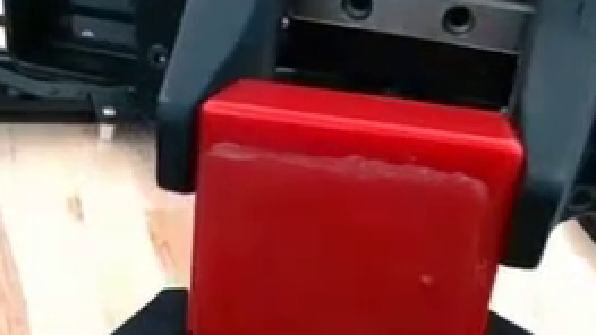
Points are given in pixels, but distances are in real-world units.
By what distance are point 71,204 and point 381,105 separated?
18.30 inches

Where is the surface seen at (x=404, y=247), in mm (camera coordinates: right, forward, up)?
(12, 82, -9)

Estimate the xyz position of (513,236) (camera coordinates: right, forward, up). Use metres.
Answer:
(0.024, 0.085, -0.008)

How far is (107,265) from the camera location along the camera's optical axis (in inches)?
19.19

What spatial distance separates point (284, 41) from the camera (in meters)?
0.16

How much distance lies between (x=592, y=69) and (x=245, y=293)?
0.185 feet

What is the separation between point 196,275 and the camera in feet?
0.29

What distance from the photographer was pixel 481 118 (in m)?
0.09

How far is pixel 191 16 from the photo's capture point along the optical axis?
107mm

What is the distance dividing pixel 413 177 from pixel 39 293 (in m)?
0.42

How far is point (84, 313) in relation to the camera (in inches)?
17.85

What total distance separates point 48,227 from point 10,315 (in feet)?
0.26

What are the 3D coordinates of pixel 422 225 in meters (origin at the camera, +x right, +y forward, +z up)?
(0.013, 0.081, -0.006)

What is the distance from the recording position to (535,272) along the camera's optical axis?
62.0cm

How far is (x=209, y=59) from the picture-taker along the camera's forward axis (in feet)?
0.33

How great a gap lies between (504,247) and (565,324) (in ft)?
1.78

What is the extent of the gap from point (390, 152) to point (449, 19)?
7.4 cm

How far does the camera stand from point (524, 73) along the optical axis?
10.1cm
